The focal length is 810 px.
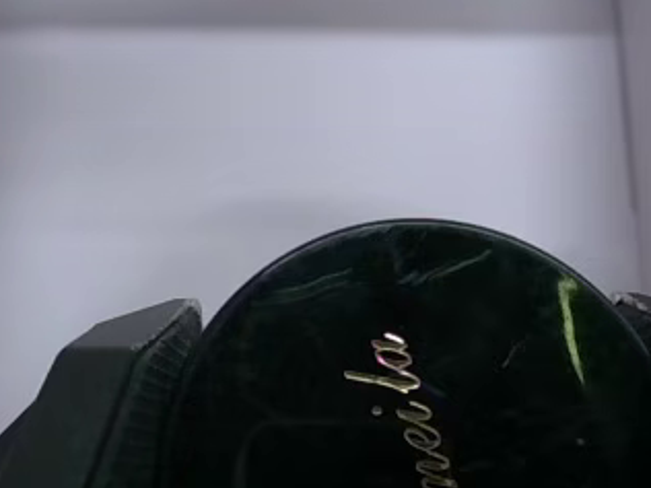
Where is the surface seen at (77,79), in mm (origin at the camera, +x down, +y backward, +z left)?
(-27, -134, 41)

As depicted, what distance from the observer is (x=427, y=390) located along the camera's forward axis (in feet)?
0.249

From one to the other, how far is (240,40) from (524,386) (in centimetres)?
8.3

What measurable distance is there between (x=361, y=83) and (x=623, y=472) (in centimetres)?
8.0

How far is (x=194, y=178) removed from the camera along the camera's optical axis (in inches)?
5.16

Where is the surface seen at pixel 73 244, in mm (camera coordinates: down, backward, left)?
(0, -128, 39)

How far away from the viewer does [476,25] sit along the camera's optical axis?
0.453 ft

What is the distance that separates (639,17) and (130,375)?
0.099 meters

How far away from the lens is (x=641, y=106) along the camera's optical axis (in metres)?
0.128

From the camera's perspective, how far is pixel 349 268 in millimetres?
79

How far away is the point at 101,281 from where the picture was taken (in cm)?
12.6

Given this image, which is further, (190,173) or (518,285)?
(190,173)

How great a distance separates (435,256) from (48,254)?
0.072 meters

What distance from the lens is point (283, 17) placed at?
137mm

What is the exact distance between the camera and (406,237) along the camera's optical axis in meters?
0.079

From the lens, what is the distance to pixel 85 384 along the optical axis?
0.071 metres

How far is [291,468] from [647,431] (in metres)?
0.033

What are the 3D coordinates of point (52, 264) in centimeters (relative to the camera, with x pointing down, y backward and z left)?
(0.3, -12.6, 4.2)

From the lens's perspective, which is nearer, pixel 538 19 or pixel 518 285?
pixel 518 285
